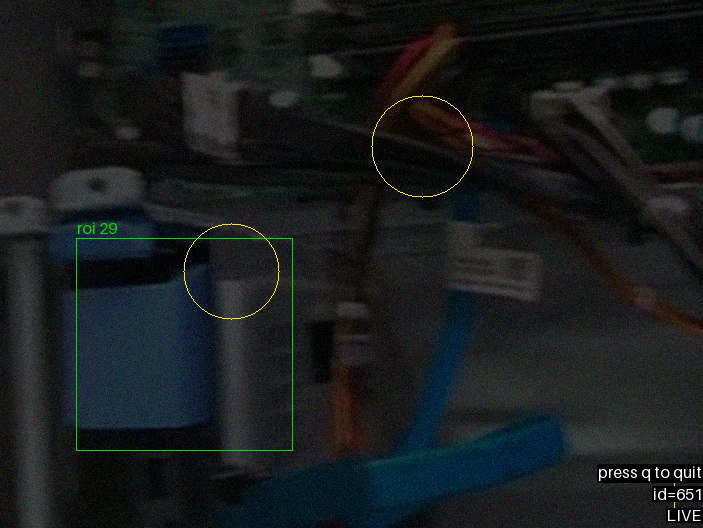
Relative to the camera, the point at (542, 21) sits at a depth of 299 mm.
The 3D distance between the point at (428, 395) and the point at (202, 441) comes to 93 mm.
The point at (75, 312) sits 188 mm from the camera.
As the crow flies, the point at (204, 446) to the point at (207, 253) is 37 mm.
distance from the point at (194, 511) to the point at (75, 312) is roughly 43 mm
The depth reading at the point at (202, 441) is 193 mm.
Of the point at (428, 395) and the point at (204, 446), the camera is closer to the point at (204, 446).
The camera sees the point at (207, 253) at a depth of 201 mm.
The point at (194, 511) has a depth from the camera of 191 mm.
